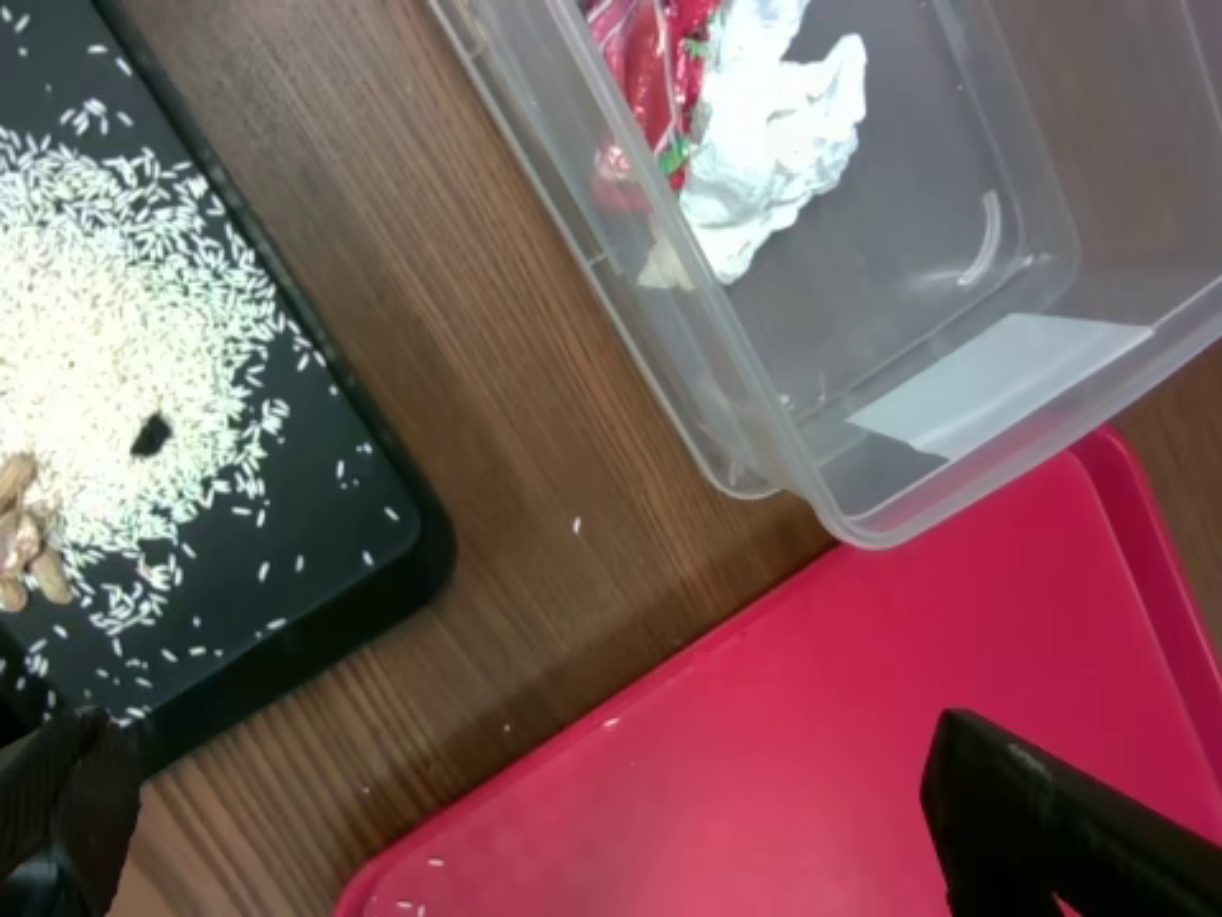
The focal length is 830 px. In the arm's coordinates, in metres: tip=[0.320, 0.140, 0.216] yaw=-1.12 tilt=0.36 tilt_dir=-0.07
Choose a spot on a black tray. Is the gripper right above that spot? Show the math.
Black tray: pixel (362, 513)
Going straight down, the gripper lands at: (418, 466)
Error right in the image: about -0.021 m
Error up in the image: about -0.018 m
Image right, in the arm's axes = (cos(yaw), sin(yaw)) = (cos(-1.12), sin(-1.12)) = (0.436, -0.900)
Image up, in the arm's axes = (-sin(yaw), cos(yaw)) = (0.900, 0.436)
Move = error right * image right + error up * image up = -0.021 * (0.436, -0.900) + (-0.018) * (0.900, 0.436) = (-0.025, 0.011) m
Goal = tip + move = (0.320, 0.140) + (-0.025, 0.011) = (0.295, 0.151) m
Distance to move = sqrt((-0.025)^2 + 0.011^2) = 0.027 m
Lined up (within 0.02 m)? 0.027 >= 0.02, so no
